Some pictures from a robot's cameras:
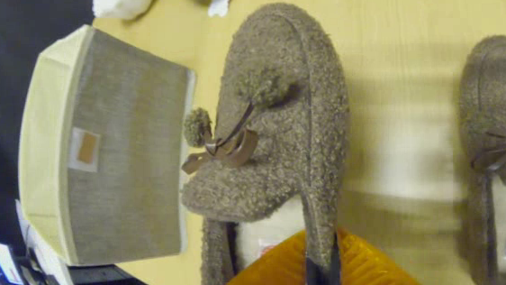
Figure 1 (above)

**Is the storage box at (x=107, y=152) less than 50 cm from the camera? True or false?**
true

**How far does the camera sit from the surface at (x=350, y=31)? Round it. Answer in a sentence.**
Looking through the camera, the surface at (x=350, y=31) is about 27 cm away.

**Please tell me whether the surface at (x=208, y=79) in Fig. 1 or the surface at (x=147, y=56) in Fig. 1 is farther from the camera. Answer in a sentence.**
Between the surface at (x=208, y=79) in Fig. 1 and the surface at (x=147, y=56) in Fig. 1, the greater distance from the camera belongs to the surface at (x=208, y=79) in Fig. 1.

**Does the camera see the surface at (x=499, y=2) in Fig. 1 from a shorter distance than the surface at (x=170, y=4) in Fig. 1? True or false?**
true

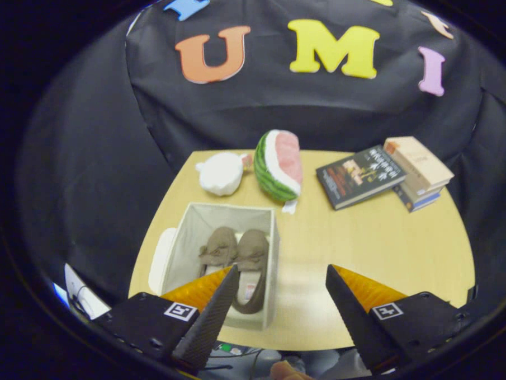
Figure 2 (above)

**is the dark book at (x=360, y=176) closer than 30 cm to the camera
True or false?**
false

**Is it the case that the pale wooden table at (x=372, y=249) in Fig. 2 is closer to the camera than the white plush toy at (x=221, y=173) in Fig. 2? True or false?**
true

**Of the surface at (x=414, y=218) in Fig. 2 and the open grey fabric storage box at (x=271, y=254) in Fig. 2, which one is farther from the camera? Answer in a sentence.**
Between the open grey fabric storage box at (x=271, y=254) in Fig. 2 and the surface at (x=414, y=218) in Fig. 2, the object deeper in the scene is the surface at (x=414, y=218) in Fig. 2.

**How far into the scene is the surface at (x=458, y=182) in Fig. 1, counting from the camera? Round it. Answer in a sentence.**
The camera sees the surface at (x=458, y=182) in Fig. 1 at a depth of 20 cm.

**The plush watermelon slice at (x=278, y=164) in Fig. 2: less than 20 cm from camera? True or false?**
false

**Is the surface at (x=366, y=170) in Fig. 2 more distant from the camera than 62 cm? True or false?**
false

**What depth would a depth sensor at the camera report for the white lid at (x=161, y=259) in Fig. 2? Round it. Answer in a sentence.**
Along the camera's viewing axis, the white lid at (x=161, y=259) in Fig. 2 is 46 cm out.

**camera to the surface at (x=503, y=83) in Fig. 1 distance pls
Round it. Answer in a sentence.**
The estimated depth of the surface at (x=503, y=83) in Fig. 1 from the camera is 14 cm.

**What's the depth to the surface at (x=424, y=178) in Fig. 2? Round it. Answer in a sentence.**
The surface at (x=424, y=178) in Fig. 2 is at a depth of 37 cm.

